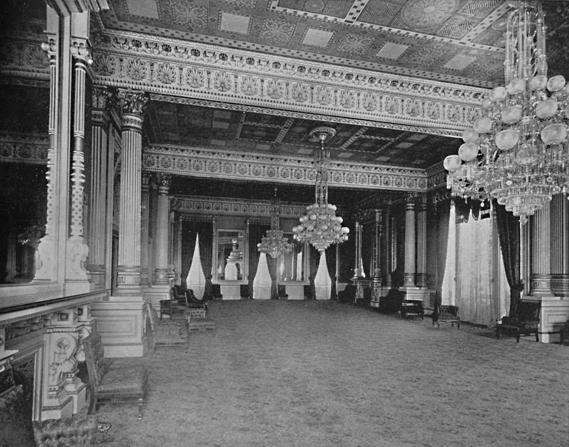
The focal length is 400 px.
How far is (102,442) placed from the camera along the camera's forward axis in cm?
322

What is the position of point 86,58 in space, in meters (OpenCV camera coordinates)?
(-2.16, -1.80, 4.35)

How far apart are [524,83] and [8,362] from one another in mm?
5467

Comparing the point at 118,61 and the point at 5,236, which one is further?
the point at 118,61

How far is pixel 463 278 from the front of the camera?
11.8m

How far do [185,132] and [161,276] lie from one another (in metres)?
4.50

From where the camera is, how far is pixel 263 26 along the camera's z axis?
5.86m

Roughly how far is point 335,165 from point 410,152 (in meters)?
2.28

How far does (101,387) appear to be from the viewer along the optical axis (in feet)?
12.2

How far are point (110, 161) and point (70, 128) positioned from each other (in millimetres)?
3235

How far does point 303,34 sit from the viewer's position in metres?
6.03

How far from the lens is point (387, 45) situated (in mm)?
6293

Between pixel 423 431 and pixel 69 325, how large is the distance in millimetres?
3437

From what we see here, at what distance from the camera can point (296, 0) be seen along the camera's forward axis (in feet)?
17.2

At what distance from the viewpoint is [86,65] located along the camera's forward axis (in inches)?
183

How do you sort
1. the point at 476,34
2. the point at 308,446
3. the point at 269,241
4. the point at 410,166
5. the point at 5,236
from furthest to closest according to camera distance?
the point at 269,241
the point at 410,166
the point at 476,34
the point at 308,446
the point at 5,236

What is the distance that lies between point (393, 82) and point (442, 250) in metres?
7.04

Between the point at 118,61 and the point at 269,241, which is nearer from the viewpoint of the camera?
the point at 118,61

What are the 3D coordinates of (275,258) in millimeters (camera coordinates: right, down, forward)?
(-399, 1621, 18516)

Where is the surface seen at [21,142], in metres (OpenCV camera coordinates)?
(-2.05, -0.63, 3.12)

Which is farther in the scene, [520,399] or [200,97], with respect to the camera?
[200,97]

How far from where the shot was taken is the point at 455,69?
6.99 metres

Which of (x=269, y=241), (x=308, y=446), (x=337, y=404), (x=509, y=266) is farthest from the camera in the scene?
(x=269, y=241)
